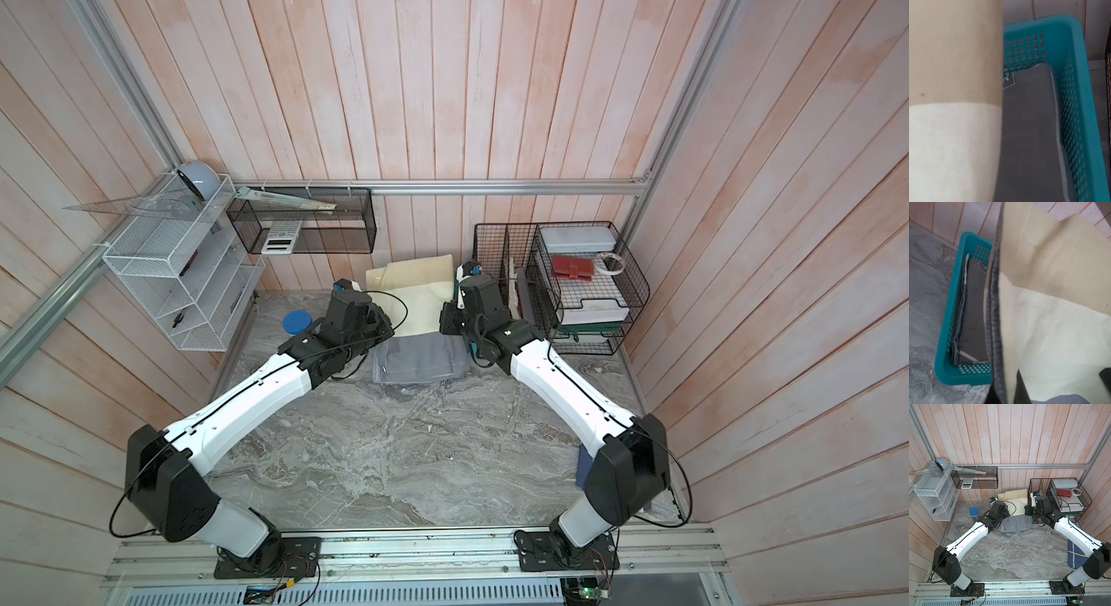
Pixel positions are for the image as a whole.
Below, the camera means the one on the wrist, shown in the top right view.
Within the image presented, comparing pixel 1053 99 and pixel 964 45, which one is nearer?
pixel 964 45

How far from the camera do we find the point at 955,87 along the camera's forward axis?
87 millimetres

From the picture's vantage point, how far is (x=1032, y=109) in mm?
363

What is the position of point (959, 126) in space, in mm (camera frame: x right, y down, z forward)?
(-17, 8, 80)

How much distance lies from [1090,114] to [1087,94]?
0.93 inches

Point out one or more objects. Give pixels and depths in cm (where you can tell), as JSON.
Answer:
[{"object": "dark grey folded cloth", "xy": [1030, 165]}, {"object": "basket", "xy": [1098, 165], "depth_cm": 26.2}]

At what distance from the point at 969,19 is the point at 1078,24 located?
0.296 meters

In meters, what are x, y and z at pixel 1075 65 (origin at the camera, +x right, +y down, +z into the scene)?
(0.076, -0.039, 0.334)

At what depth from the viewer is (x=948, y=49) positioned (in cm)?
9.3

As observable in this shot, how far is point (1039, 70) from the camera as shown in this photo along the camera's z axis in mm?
395

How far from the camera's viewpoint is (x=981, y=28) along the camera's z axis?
0.309 feet

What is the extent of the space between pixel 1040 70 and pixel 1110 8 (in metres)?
0.146

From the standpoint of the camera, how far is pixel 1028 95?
379 mm

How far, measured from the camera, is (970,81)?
88 mm

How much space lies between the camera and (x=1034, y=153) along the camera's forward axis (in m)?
0.327

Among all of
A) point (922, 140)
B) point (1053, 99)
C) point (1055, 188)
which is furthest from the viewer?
point (1053, 99)

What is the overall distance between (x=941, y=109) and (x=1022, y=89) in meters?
0.307

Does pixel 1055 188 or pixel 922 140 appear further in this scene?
pixel 1055 188
